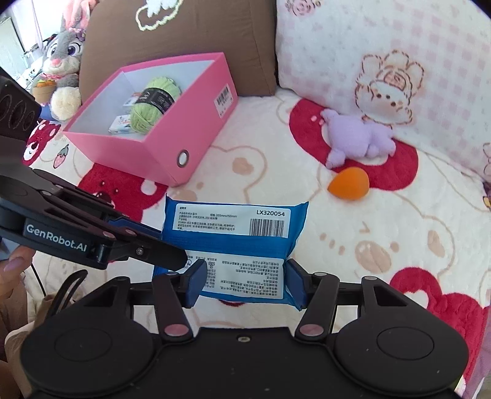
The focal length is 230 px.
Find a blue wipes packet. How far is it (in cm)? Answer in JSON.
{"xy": [233, 240], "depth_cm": 15.2}
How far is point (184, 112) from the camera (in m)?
0.27
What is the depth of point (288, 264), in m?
0.13
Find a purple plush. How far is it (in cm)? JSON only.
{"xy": [359, 140], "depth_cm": 27.2}
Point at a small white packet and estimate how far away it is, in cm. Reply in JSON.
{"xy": [121, 126], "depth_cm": 41.8}
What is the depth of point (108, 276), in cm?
28.0
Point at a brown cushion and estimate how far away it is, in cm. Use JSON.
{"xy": [172, 40], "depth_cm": 32.1}
